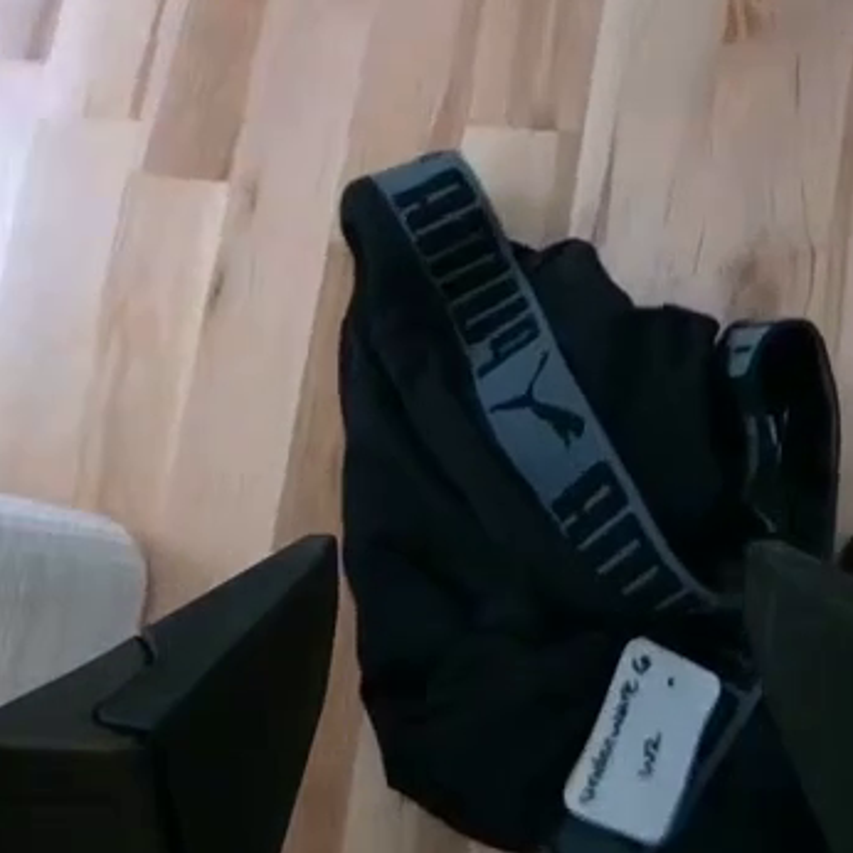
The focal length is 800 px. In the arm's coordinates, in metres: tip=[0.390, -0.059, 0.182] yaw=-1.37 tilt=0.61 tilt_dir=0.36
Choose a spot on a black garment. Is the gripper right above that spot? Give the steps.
Black garment: at (538, 592)
Spot straight below the gripper: (556, 626)
Gap right in the image: about -0.004 m
Gap up in the image: about 0.010 m
Image right, in the arm's axes = (cos(yaw), sin(yaw)) = (cos(-1.37), sin(-1.37)) = (0.199, -0.980)
Image up, in the arm's axes = (-sin(yaw), cos(yaw)) = (0.980, 0.199)
Move = gap right * image right + gap up * image up = -0.004 * (0.199, -0.980) + 0.010 * (0.980, 0.199) = (0.009, 0.006) m
New position = tip + move = (0.390, -0.059) + (0.009, 0.006) = (0.399, -0.053) m
Length of the move = sqrt(0.009^2 + 0.006^2) = 0.011 m
Lined up (within 0.02 m)? 0.011 < 0.02, so yes
